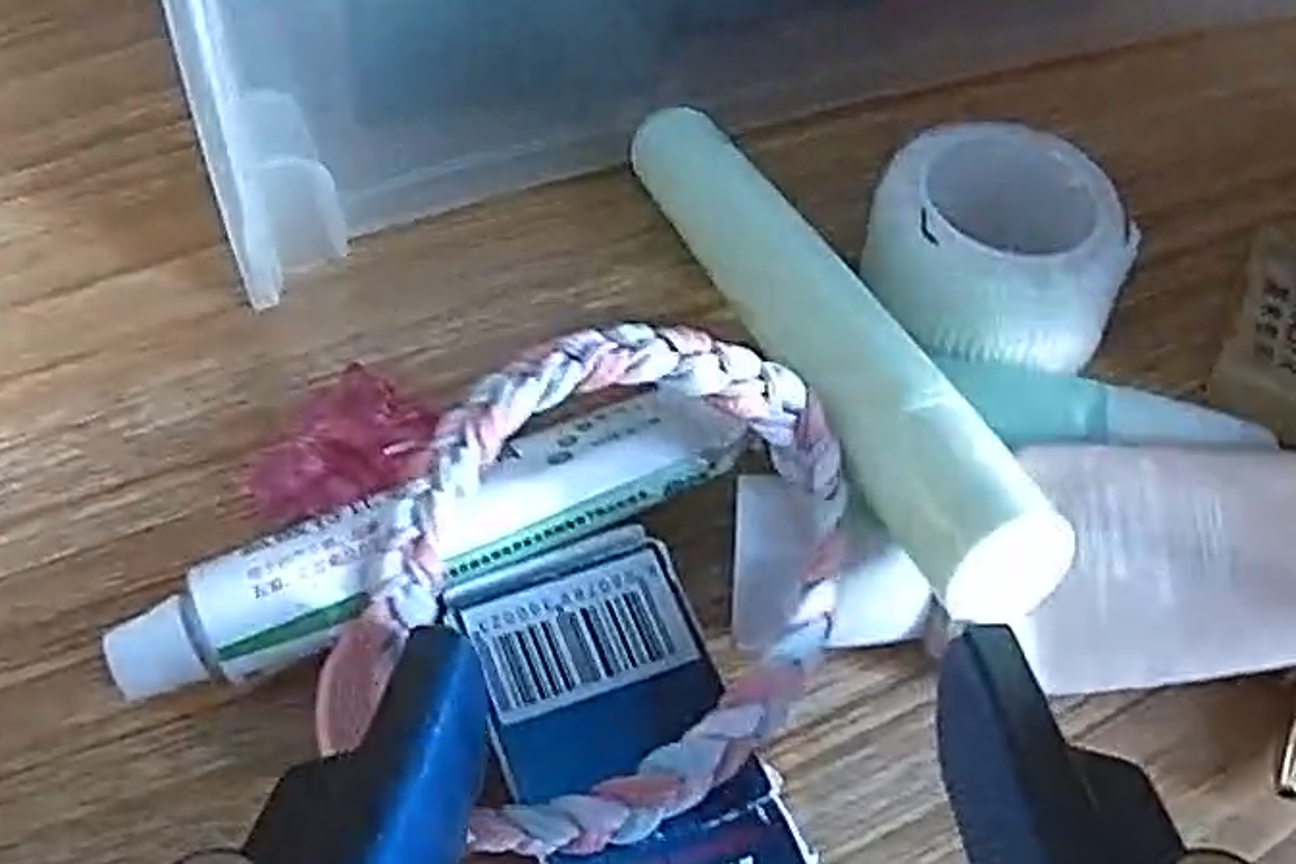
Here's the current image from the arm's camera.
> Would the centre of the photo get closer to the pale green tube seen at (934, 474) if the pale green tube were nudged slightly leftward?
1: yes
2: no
1
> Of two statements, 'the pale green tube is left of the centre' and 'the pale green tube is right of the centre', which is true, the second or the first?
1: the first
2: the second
2
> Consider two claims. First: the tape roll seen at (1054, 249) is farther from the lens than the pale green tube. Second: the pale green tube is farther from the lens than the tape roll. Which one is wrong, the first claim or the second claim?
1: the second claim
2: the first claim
1
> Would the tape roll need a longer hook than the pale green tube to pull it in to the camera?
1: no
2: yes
2
